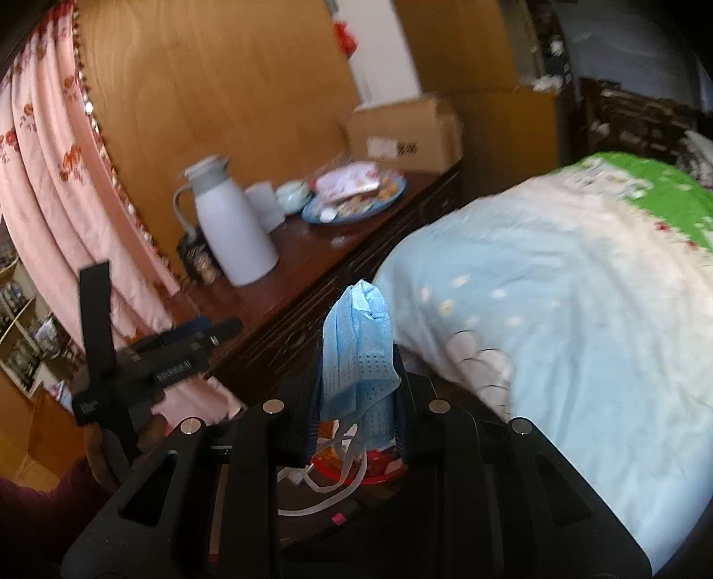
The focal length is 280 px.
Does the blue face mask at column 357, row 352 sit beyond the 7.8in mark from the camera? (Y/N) N
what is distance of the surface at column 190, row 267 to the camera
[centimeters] About 68.9cm
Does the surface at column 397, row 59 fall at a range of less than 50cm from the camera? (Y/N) N
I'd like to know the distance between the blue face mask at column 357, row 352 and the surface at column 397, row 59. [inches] About 48.5in
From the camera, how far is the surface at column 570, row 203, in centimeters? About 32.6cm
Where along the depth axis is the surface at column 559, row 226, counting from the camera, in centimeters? About 29.5cm
